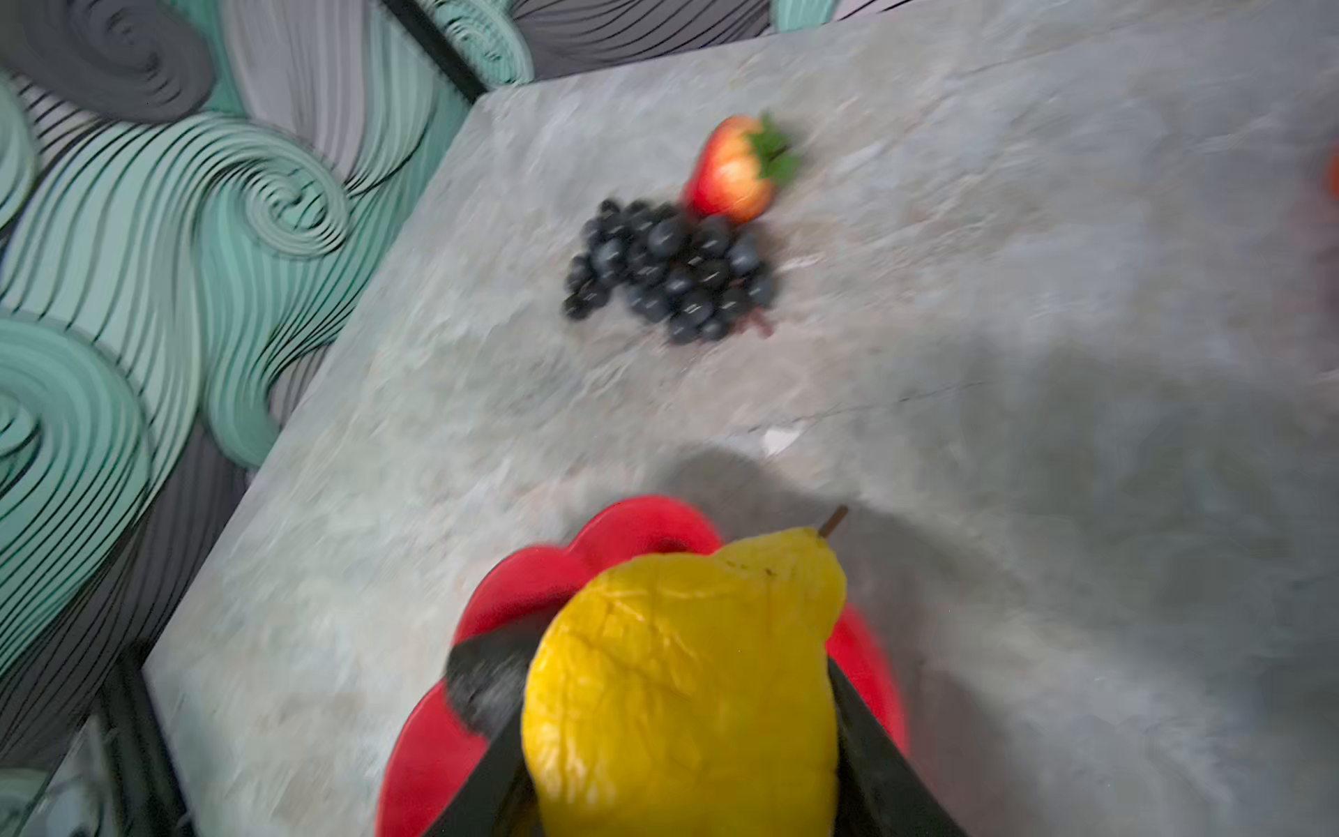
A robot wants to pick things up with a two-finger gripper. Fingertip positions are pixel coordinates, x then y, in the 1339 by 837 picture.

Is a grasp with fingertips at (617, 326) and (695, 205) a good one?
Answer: Yes

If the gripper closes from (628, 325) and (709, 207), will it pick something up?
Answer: Yes

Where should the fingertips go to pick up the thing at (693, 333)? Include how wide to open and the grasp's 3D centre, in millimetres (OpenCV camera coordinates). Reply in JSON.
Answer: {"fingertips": [[619, 326], [704, 207]], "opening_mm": 89, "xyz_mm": [-17, -86, 296]}

